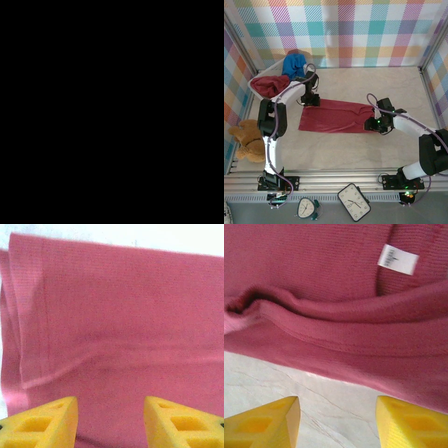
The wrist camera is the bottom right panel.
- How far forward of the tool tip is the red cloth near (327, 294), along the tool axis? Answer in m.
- 0.061 m
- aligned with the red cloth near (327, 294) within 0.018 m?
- no
